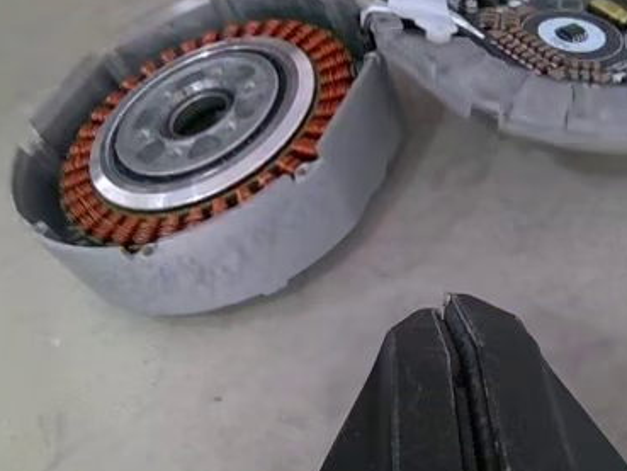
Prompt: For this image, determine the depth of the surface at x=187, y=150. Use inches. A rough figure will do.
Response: 6 in.

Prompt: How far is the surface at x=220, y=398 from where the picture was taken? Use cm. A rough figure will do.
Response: 14 cm.

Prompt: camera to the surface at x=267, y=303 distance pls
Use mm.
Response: 151 mm.

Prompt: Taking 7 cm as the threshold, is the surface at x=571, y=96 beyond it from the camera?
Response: Yes.

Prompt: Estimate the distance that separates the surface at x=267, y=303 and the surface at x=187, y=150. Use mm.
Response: 41 mm.

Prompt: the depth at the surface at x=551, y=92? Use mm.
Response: 132 mm.

